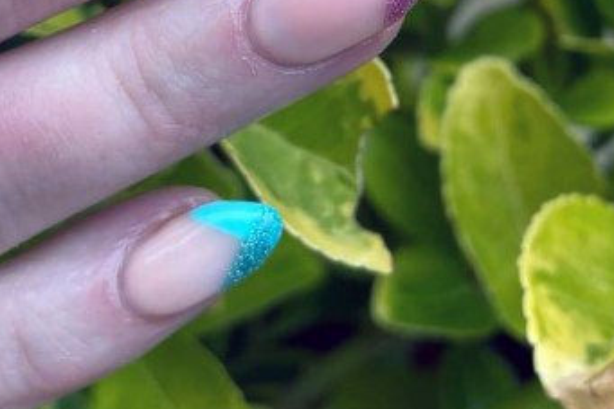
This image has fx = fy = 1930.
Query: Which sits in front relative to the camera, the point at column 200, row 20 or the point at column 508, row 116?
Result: The point at column 200, row 20
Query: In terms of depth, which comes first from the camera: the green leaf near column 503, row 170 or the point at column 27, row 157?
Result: The point at column 27, row 157
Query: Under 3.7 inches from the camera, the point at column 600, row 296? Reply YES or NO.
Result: NO
